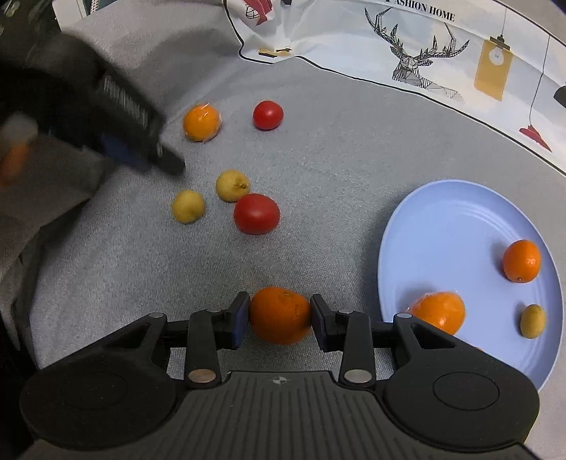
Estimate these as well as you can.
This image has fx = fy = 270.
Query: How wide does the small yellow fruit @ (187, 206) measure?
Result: about 0.028 m
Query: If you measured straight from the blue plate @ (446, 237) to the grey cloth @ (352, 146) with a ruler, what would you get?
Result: about 0.129 m
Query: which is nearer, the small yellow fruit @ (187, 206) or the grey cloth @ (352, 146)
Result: the small yellow fruit
